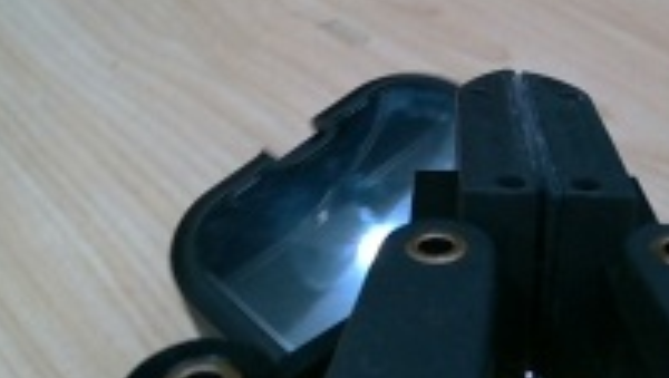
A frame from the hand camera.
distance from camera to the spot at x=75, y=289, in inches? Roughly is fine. 10
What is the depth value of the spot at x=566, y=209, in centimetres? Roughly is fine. 8
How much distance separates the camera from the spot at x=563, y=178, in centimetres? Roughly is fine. 8
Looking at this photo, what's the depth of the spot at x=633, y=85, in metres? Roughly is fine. 0.28
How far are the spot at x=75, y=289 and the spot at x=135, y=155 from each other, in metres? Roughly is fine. 0.05
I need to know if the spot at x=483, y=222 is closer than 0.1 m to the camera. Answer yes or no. Yes.
